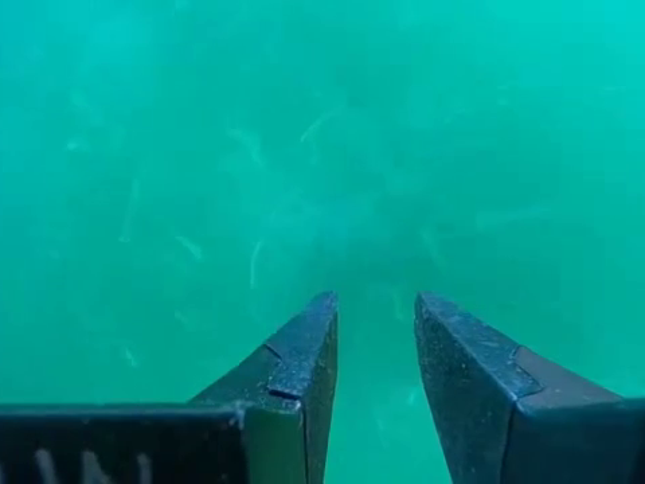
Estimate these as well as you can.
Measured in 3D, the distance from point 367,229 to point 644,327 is 0.105 metres.
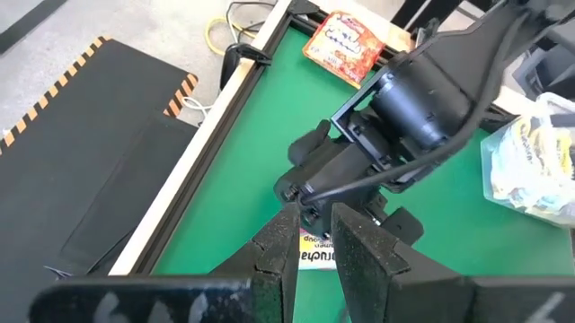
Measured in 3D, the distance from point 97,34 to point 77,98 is 0.384 metres.
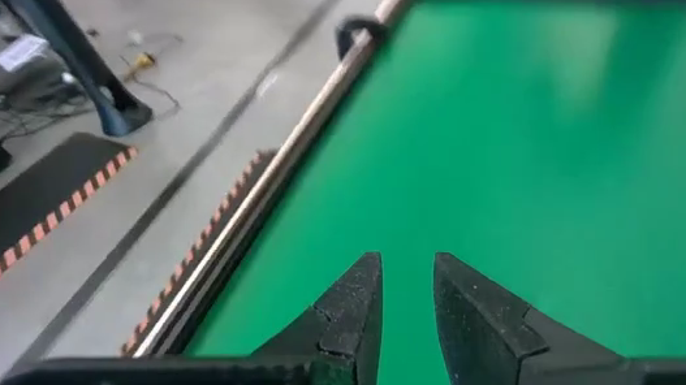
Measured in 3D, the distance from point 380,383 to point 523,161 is 0.254 metres.
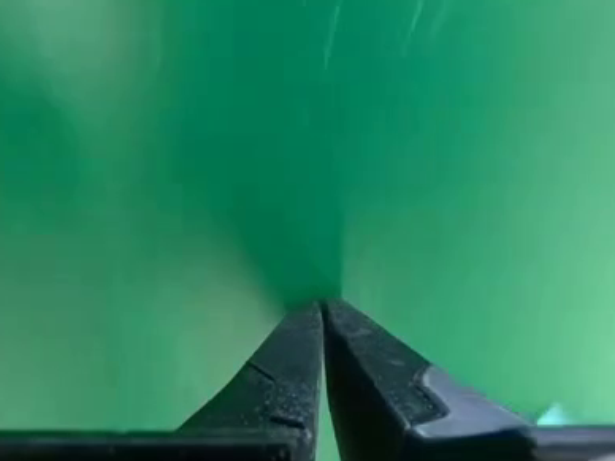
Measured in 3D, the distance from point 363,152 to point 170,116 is 0.031 metres.
